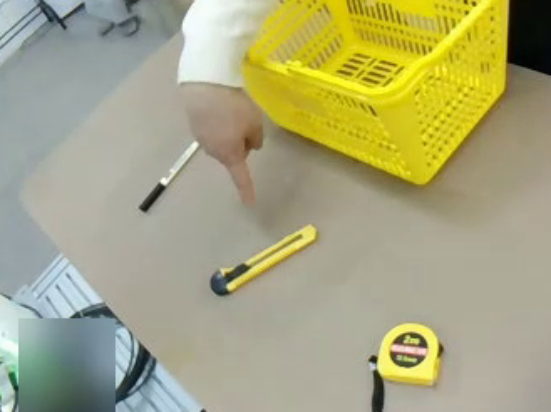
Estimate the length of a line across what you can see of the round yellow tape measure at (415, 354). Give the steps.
Real size ~ 7.4 cm
Opposite edges: (374, 377), (439, 342)
Apparent size = sqrt((439 - 374)**2 + (377 - 342)**2) = 74 px
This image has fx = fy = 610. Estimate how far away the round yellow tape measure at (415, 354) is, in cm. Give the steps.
Distance = focal length * real size / apparent size = 610 * 7.4 / 74 = 61.0 cm
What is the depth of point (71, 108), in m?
2.926
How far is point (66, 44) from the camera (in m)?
3.453
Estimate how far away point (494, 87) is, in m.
0.721
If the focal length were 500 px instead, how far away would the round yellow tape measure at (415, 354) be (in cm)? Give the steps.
Distance = focal length * real size / apparent size = 500 * 7.4 / 74 = 50.0 cm
